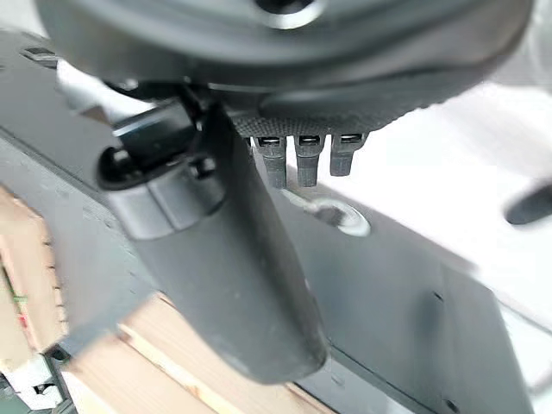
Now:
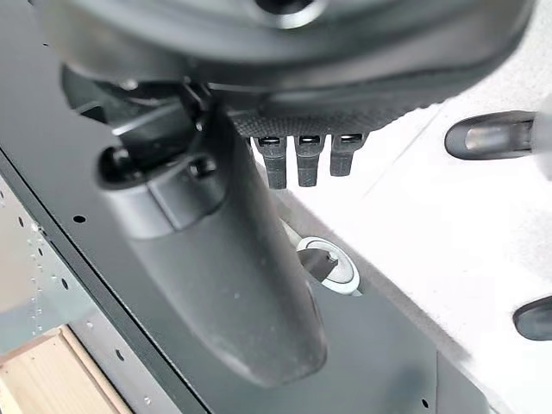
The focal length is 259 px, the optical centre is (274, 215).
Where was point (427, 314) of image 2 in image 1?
[430, 239]
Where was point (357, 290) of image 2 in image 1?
[367, 231]
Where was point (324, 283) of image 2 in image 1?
[338, 227]
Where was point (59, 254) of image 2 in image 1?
hidden
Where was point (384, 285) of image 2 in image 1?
[390, 225]
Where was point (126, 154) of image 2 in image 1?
on the gripper
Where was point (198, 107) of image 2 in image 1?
on the gripper
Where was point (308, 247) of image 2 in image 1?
[321, 207]
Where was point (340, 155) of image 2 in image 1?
on the gripper
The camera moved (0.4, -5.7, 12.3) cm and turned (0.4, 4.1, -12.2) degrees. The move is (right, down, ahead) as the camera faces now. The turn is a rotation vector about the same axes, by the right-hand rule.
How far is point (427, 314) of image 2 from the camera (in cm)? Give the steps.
In image 1: (430, 239)
Lens distortion: small
Without the rotation = (430, 239) rotated by (-0.4, -4.1, 12.2) degrees = (398, 269)
Disparity in y = 269 - 314 = -45 px
Pixels from centre = 269 - 215 = 54 px
Depth = (focal length × move down - pixels from centre × move ahead) / disparity = (259 × (-5.7) - 54 × 12.3) / (-45) = (-1476.3 - 664.2) / (-45) = -2140.5 / (-45) = 47.6 cm
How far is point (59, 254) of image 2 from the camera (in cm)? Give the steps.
In image 1: hidden, so can't triangulate
Estimated depth ≈ 26.5 cm
